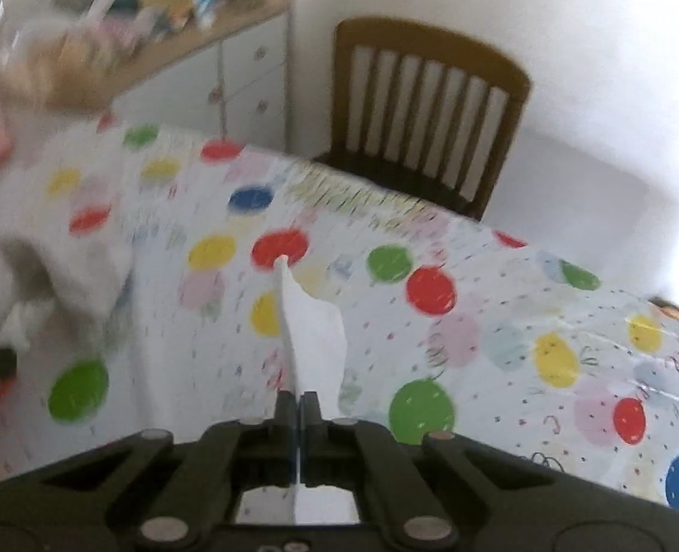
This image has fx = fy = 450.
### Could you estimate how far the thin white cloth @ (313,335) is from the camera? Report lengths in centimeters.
18.8 cm

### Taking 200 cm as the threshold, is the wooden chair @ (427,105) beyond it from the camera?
no

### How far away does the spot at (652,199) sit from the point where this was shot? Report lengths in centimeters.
88.3 cm

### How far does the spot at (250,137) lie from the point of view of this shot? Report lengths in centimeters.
95.1 cm

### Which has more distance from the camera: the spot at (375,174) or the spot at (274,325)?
the spot at (375,174)

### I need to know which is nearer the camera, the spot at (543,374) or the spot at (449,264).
the spot at (543,374)

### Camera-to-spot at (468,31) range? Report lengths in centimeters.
83.0 cm

